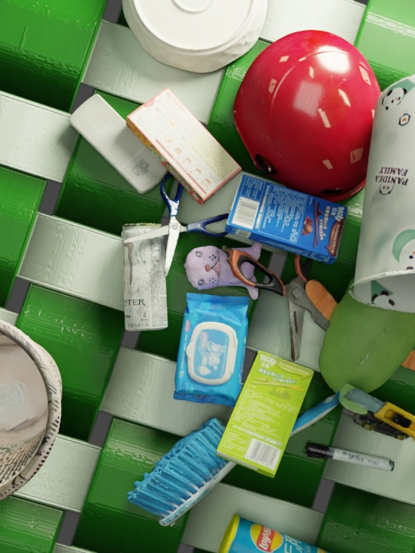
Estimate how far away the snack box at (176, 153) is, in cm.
98.8
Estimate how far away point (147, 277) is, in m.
0.947
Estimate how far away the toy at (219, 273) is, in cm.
99.4
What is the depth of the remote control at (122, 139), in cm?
99.3
